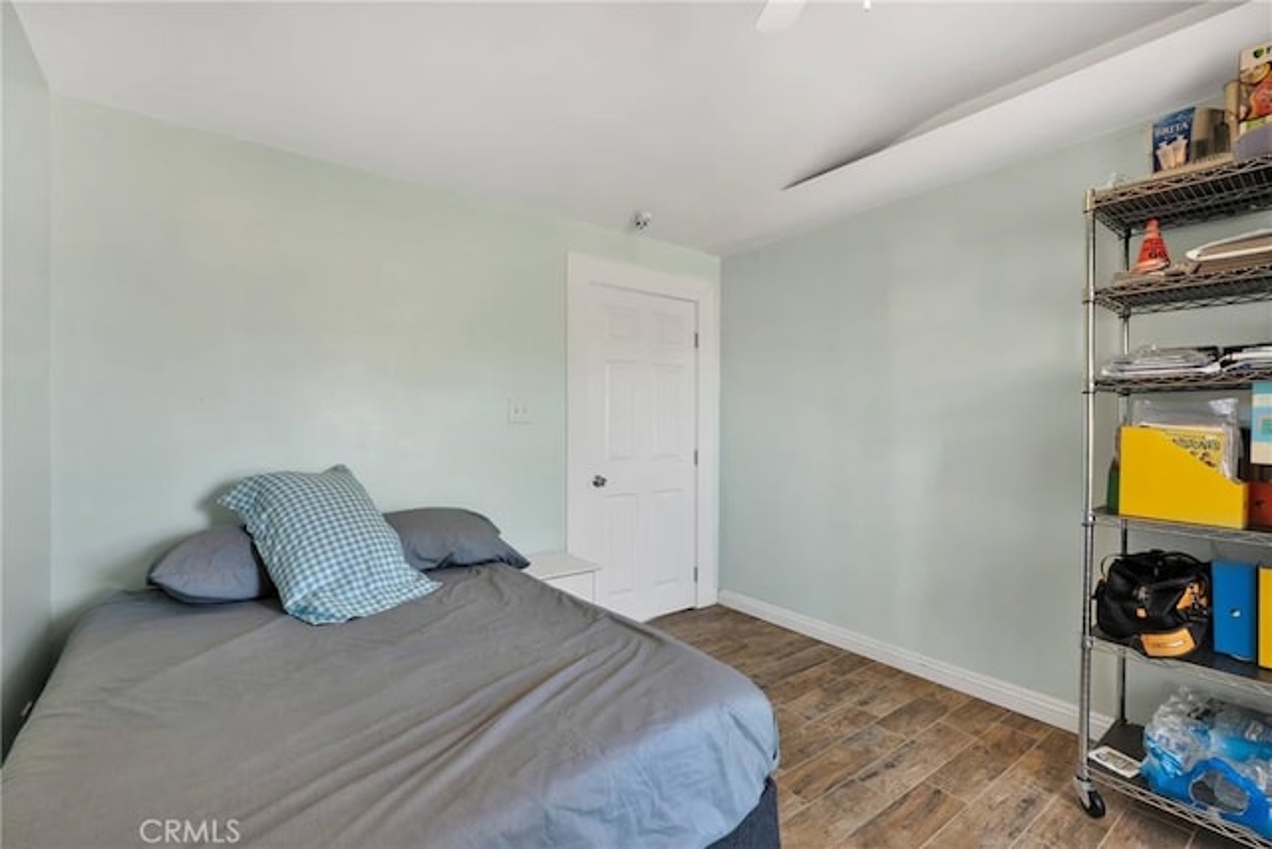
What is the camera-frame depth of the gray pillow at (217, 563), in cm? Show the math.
Edge pixels: (146, 580), (261, 560)
Physical span parallel to the image plane ≈ 35.9 cm
Apparent span = sqrt((261 - 146)^2 + (580 - 560)^2) = 117 px
Focal length ≈ 560 px
Distance from the camera = focal length * physical span / apparent span = 560 * 35.9 / 117 = 171.8 cm
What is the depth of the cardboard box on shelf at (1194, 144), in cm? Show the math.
Edge pixels: (1149, 147), (1229, 125)
Physical span parallel to the image plane ≈ 24.9 cm
Apparent span = sqrt((1229 - 1149)^2 + (147 - 125)^2) = 83 px
Distance from the camera = focal length * physical span / apparent span = 560 * 24.9 / 83 = 168.0 cm
